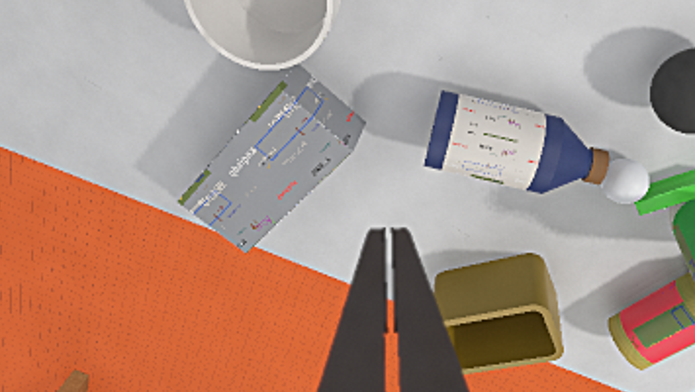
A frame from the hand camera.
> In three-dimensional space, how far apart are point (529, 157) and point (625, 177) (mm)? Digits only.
95
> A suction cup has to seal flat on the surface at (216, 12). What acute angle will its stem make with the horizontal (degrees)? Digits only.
6
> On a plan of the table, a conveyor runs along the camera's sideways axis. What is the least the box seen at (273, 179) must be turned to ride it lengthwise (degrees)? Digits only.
51
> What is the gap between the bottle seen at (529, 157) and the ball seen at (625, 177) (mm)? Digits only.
8
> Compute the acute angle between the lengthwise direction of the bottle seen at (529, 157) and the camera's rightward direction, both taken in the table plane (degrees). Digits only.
8
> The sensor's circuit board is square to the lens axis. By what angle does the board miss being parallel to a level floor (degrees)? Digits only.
37
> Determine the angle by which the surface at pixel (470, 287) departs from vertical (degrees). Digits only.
0
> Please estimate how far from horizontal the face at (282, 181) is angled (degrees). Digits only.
0
